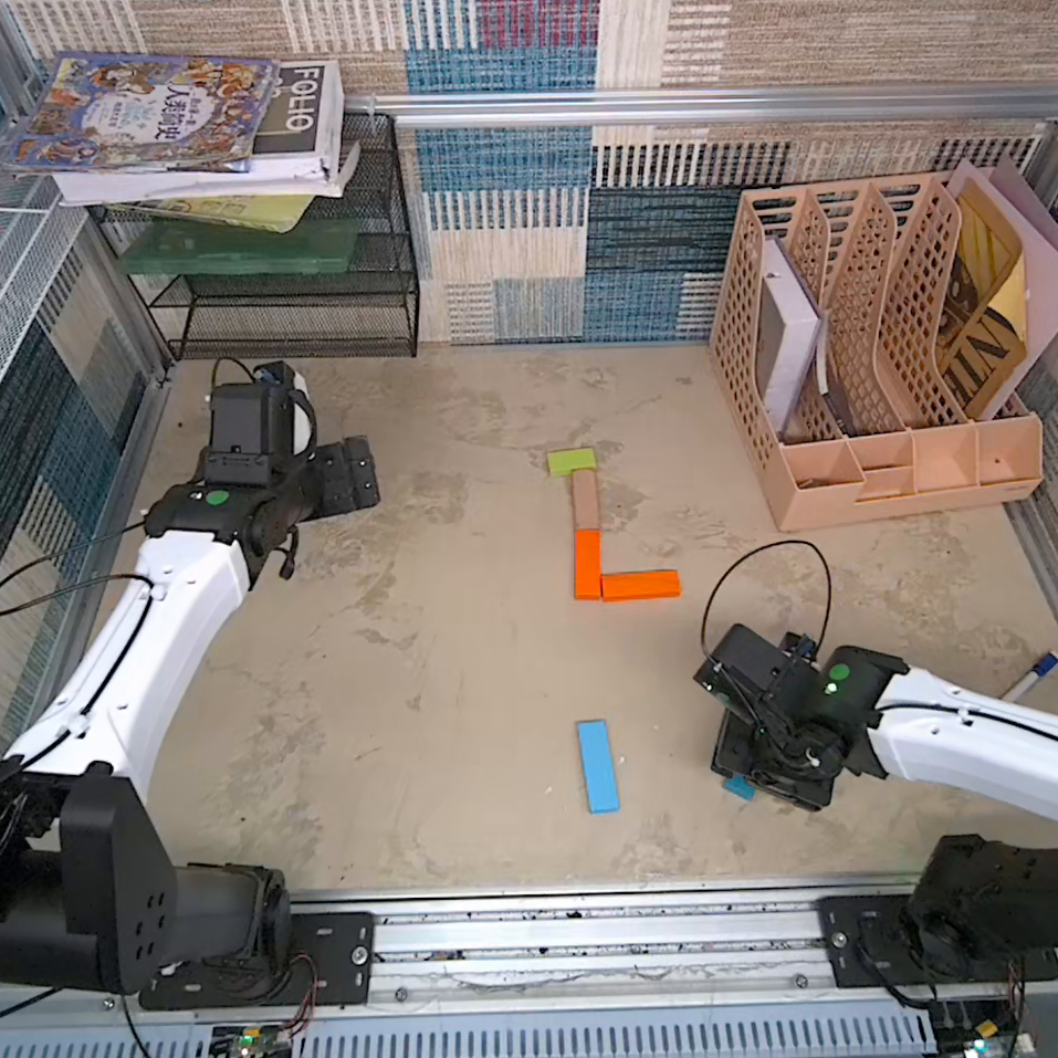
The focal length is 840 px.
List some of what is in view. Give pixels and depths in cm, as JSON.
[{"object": "yellow black magazine", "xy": [983, 331], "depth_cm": 99.6}, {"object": "white box in organizer", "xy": [787, 322], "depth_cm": 95.9}, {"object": "black wire shelf rack", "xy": [206, 317], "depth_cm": 121.0}]
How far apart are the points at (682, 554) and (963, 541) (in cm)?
34.6
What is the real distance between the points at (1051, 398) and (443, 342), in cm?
82.1
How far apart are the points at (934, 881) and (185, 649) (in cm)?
60.7
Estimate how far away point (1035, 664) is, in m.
0.922
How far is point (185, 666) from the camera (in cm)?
51.1
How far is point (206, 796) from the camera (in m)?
0.841
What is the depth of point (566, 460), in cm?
110.2
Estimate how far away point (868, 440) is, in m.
0.999
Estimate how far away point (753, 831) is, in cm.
81.7
